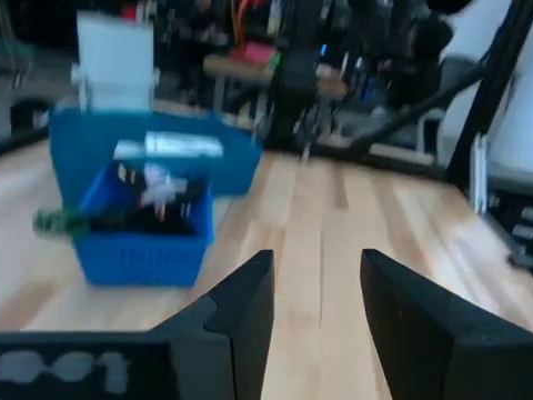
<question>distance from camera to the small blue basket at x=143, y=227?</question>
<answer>about 309 mm</answer>
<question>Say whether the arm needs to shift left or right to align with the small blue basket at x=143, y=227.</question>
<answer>left</answer>
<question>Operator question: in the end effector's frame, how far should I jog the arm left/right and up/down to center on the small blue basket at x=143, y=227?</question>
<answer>136 mm left, 69 mm down</answer>
